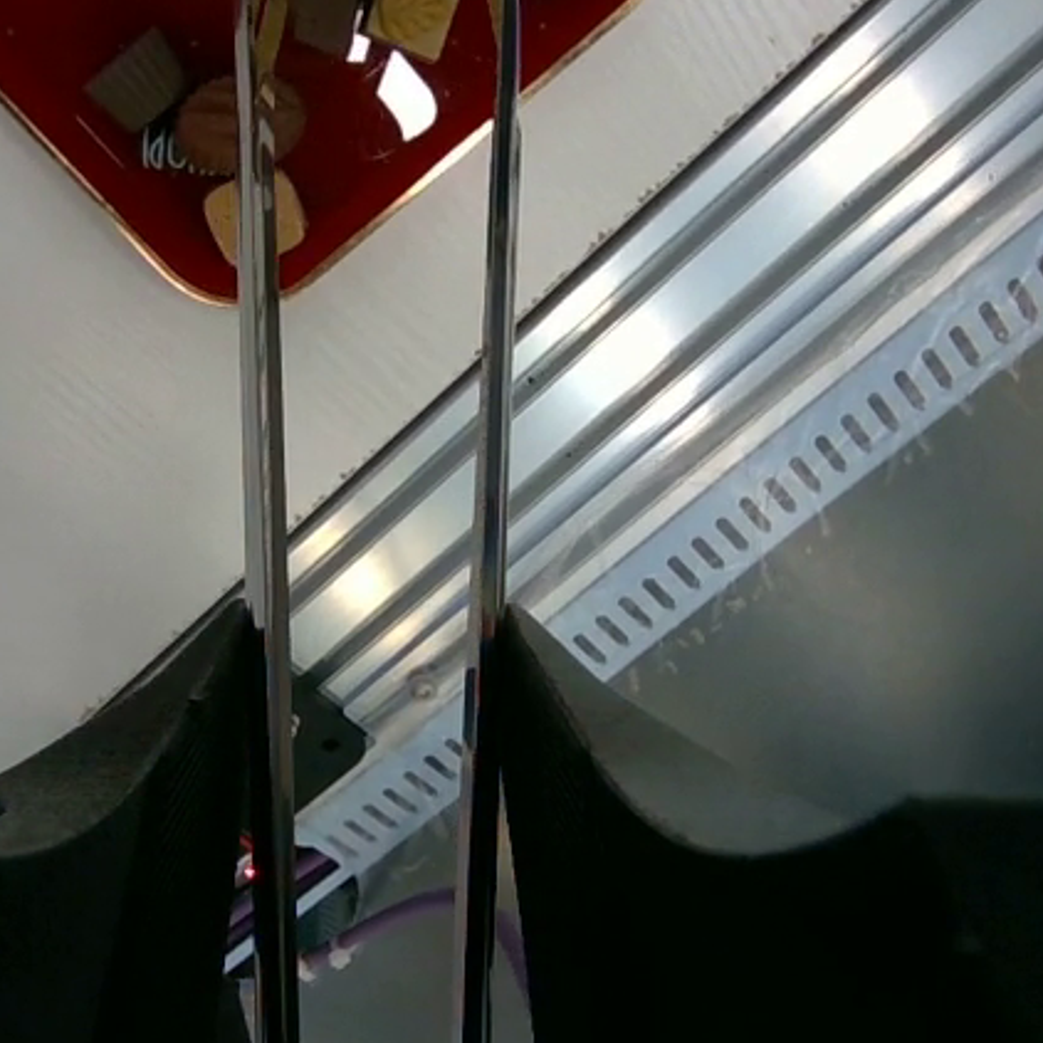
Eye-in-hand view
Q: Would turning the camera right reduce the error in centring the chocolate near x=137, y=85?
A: no
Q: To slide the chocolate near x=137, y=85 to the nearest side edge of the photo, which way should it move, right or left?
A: left
